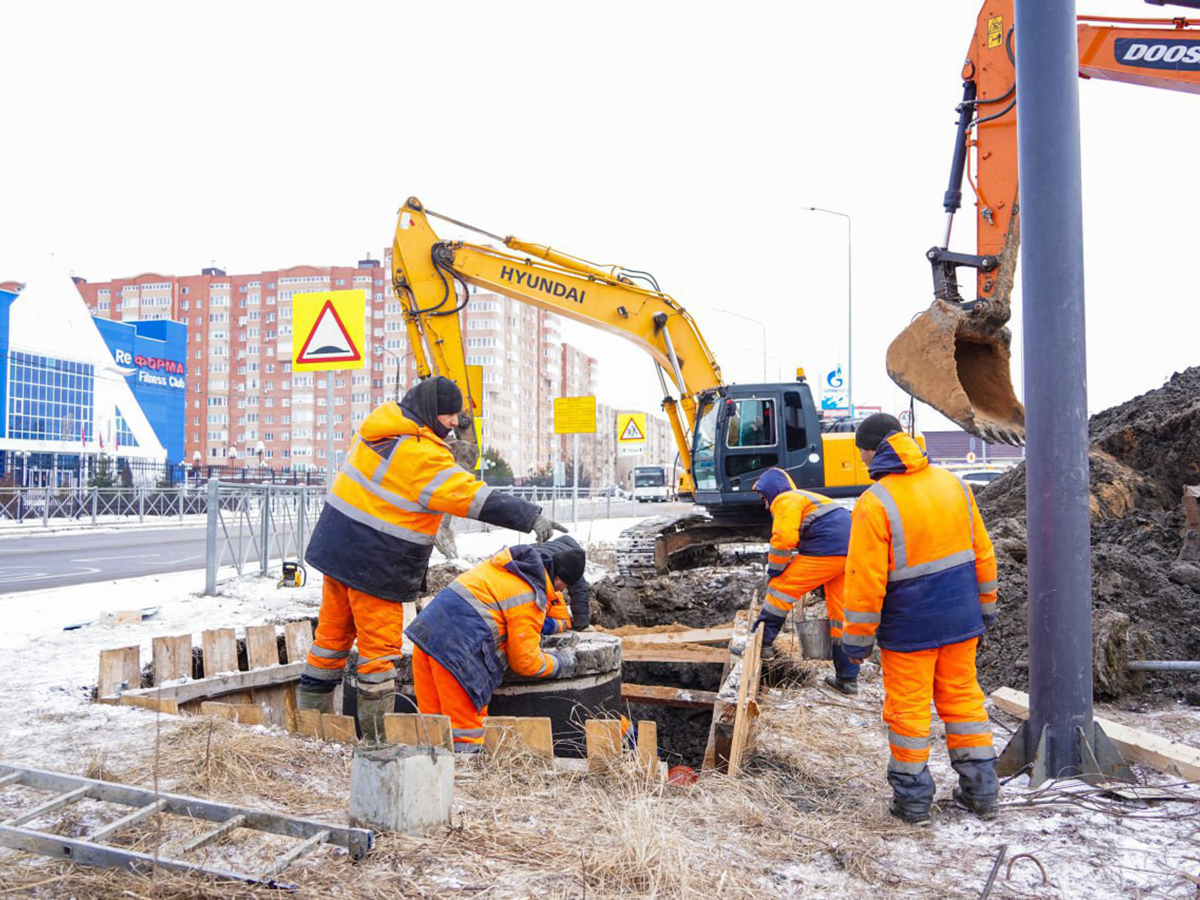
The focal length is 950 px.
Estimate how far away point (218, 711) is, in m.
5.043
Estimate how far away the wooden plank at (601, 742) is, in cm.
402.7
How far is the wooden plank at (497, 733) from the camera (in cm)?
423.0
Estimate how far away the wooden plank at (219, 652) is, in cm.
599.2
